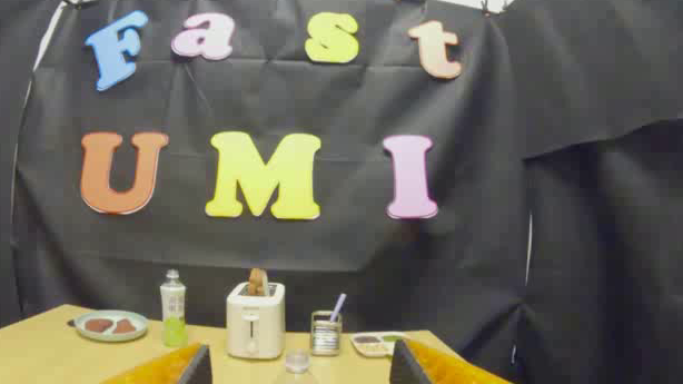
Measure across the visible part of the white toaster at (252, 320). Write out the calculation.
True span: about 12.9 cm
Endpoints: (227, 320), (284, 320)
Apparent span = 284 - 227 = 57 px
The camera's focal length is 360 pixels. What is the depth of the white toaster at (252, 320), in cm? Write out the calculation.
Distance from the camera = focal length * true span / apparent span = 360 * 12.9 / 57 = 81.5 cm
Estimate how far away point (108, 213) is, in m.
1.05
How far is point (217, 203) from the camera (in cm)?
107.3
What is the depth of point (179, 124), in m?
1.10
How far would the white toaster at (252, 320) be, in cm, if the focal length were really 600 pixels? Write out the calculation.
Distance from the camera = focal length * true span / apparent span = 600 * 12.9 / 57 = 135.8 cm
